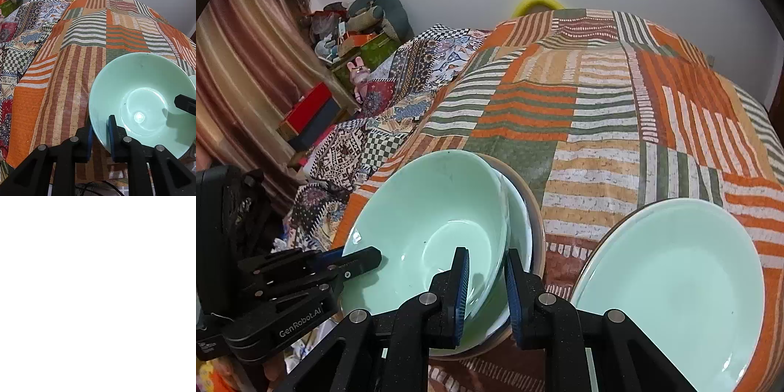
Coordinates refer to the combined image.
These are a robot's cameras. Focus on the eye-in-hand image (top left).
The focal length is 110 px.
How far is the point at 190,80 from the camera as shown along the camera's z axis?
0.114 meters

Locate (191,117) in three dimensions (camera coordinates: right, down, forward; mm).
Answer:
(134, 32, 110)

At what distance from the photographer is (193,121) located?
0.106 metres

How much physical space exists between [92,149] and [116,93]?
0.087 meters

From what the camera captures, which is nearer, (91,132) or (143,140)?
(91,132)

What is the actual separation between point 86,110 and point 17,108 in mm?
149

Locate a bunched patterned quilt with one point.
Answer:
(6, 62)

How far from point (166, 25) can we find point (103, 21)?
29.7cm

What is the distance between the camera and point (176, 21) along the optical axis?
3.919 feet

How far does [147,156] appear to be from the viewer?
62 mm

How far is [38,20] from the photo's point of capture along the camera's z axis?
486mm

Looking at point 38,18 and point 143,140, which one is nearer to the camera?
point 143,140

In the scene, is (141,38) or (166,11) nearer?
(141,38)

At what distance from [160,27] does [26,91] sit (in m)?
0.490

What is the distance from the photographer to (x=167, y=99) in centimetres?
14.9

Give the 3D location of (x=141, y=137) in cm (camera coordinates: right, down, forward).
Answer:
(6.3, 5.8, 13.9)

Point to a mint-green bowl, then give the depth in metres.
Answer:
[137, 86], 0.160 metres

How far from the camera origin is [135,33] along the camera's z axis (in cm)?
27.0

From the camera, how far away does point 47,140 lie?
0.136 meters
